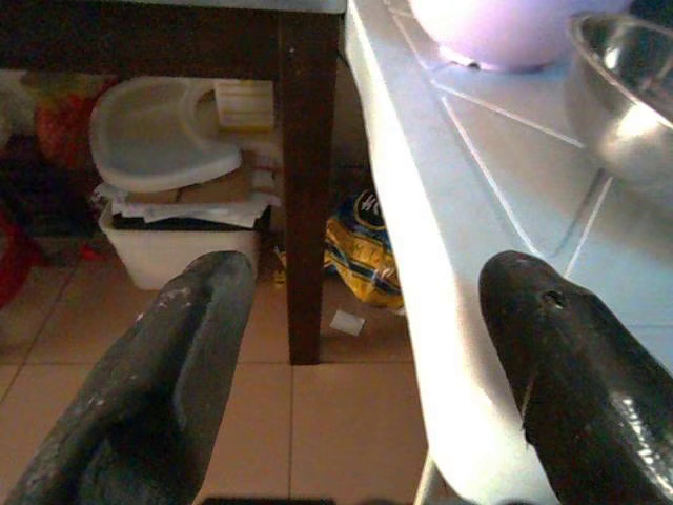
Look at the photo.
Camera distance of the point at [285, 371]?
Roughly 87.3 centimeters.
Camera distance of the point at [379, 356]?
Roughly 91.3 centimeters.
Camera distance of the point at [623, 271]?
Roughly 14.3 centimeters.
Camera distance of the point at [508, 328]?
Roughly 8.6 centimeters.
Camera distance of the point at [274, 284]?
Roughly 101.4 centimeters.
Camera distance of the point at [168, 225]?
Roughly 84.4 centimeters.
